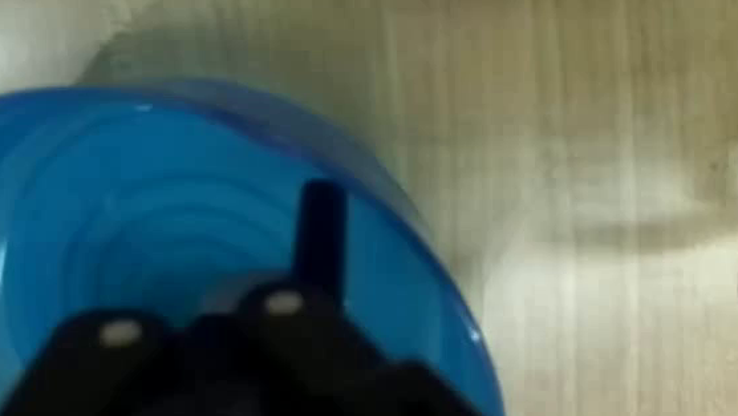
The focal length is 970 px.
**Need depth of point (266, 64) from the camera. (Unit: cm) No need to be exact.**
around 18 cm

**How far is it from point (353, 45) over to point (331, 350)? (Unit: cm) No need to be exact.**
around 8 cm

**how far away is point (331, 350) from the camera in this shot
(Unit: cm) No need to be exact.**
around 11 cm

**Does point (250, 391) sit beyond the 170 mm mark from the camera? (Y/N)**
N

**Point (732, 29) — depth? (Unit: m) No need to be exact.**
around 0.17 m

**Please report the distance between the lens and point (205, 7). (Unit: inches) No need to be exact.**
around 7 in

